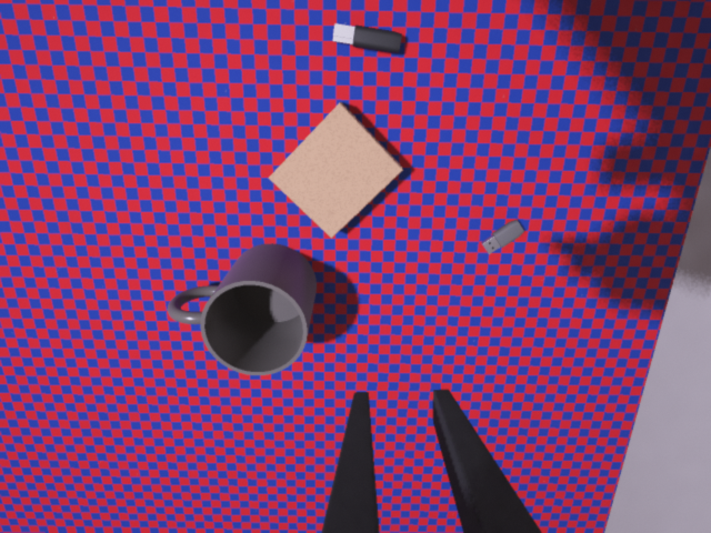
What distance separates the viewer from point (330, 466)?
508 millimetres

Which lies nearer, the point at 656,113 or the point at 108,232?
the point at 656,113

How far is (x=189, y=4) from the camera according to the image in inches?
13.94

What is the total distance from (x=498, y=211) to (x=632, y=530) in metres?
0.749

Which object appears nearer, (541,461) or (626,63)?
(626,63)

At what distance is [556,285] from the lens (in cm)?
43.3

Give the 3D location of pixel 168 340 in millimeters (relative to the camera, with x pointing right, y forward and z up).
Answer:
(-179, 454, -71)

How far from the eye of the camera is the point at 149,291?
1.431 ft

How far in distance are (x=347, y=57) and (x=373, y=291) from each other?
0.652 feet

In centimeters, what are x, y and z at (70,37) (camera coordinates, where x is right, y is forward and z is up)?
(-21.8, 36.2, 17.5)

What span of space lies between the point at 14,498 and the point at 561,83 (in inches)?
27.07

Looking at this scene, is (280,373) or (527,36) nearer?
(527,36)

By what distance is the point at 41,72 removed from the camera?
14.60 inches

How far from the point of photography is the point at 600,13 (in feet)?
1.166

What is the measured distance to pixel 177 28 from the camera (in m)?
0.360

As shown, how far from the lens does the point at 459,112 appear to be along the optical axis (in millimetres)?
380

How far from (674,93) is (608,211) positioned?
10.2 centimetres
